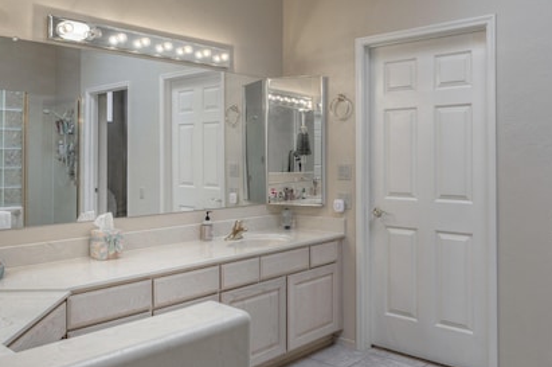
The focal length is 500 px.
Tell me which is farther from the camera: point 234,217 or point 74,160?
point 234,217

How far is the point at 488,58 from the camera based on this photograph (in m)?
2.89

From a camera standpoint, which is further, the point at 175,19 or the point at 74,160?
the point at 175,19

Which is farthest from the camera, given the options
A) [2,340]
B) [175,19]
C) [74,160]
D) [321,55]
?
[321,55]

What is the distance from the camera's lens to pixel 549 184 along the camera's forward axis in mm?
2709

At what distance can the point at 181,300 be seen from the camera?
102 inches

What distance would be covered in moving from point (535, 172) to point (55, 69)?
2651mm

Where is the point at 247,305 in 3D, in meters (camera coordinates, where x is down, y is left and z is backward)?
(0.72, 0.17, -2.93)

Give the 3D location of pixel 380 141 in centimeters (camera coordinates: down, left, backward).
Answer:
(-30, -74, -350)

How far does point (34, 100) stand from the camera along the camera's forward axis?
250 cm

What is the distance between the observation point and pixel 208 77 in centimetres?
337

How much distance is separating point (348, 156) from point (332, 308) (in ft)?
3.58

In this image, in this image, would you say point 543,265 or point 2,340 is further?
point 543,265

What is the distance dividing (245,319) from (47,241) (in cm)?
203

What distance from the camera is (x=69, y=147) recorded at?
2.63 m

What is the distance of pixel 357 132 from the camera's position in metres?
3.51

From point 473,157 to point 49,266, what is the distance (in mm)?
2513

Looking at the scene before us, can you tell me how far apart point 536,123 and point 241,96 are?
6.34 feet

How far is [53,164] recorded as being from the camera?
2573mm

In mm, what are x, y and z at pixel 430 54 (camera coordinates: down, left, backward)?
(-853, -1020, -3252)

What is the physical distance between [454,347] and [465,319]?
20 centimetres

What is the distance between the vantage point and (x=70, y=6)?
2.64m

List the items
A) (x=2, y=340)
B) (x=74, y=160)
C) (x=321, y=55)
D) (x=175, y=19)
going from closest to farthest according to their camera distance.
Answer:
(x=2, y=340) < (x=74, y=160) < (x=175, y=19) < (x=321, y=55)
